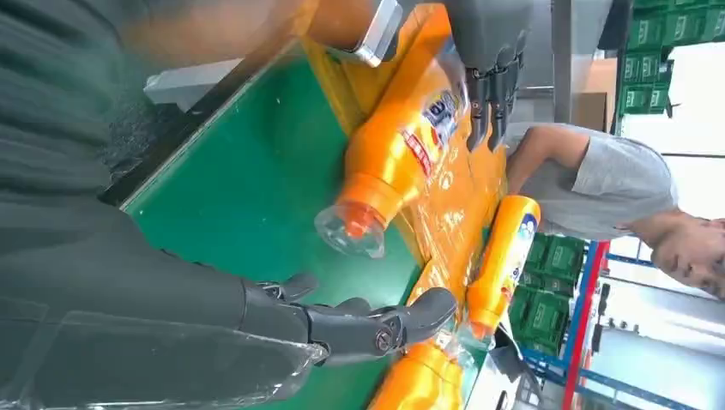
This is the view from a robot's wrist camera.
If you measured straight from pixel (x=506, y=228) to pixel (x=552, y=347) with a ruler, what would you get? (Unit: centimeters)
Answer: approximately 211.3cm
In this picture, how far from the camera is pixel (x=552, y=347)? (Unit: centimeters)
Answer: approximately 233.3cm
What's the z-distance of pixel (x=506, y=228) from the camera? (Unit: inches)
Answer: approximately 25.8in
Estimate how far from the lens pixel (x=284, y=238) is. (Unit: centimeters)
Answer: approximately 29.3cm
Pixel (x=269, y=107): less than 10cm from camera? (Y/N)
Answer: N
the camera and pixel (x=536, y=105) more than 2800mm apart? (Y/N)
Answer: N
